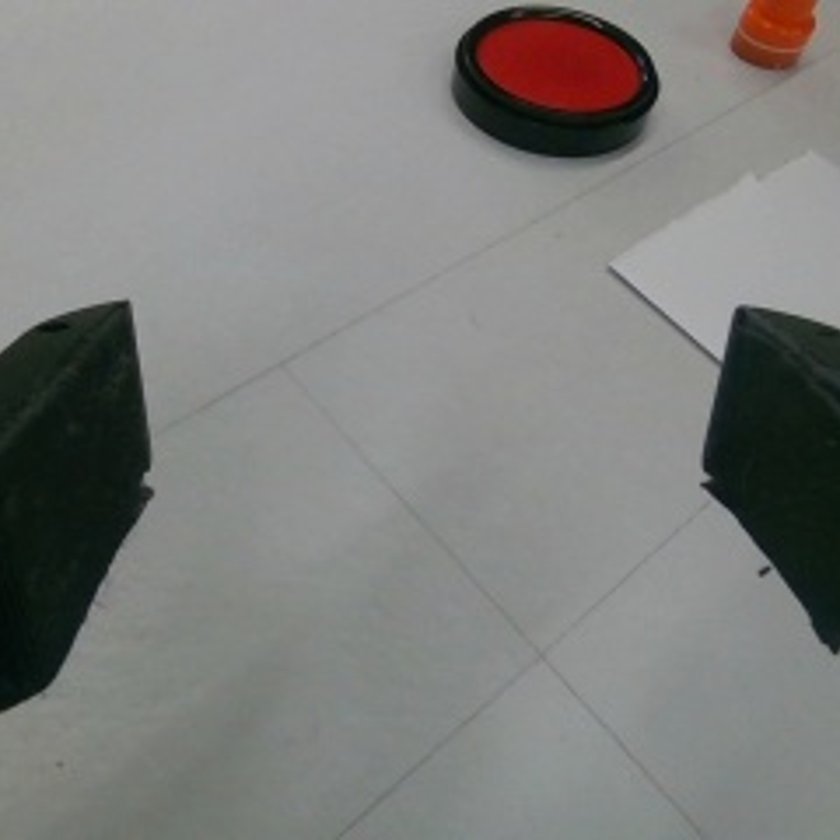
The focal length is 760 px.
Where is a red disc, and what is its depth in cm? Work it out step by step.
Location: (551, 61)
Edges: (481, 64), (635, 64)
Size in the image = 635 - 481 = 154 px
Actual size: about 5.4 cm
Distance from the camera = focal length * actual size / size in the image = 760 * 5.4 / 154 = 26.6 cm
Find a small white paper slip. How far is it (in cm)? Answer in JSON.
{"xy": [792, 246], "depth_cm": 23.1}
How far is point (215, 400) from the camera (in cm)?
18.4
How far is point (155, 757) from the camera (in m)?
0.140
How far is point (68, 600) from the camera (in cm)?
8.3
